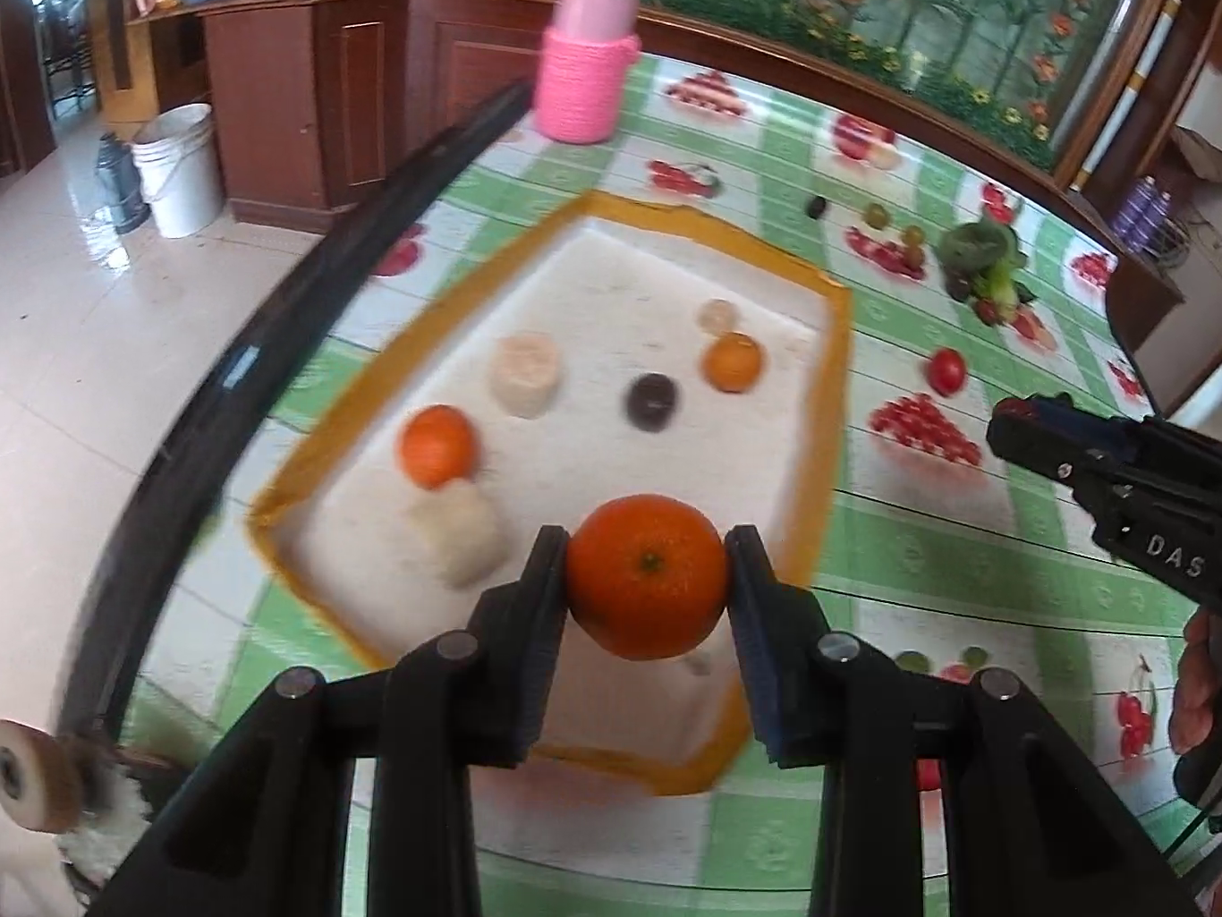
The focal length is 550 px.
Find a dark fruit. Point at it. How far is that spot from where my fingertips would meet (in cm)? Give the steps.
Where the fingertips would meet: pixel (643, 542), depth: about 13.1 cm
Dark fruit: pixel (650, 401), depth: about 25.9 cm
Ahead = object depth - fingertip depth = 25.9 - 13.1 = 12.8 cm
Right of the fingertips: about 0.3 cm
Down from the fingertips: about -3.4 cm
Straight-line distance = sqrt(ahead^2 + right^2 + down^2) = sqrt(12.8^2 + 0.3^2 + (-3.4)^2) = 13.2 cm
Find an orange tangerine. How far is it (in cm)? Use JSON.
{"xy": [645, 575], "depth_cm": 10.0}
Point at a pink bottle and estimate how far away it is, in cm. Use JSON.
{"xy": [585, 50], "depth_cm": 37.7}
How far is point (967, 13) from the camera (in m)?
0.936
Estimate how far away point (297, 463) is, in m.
0.176
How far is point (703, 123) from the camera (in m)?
0.539
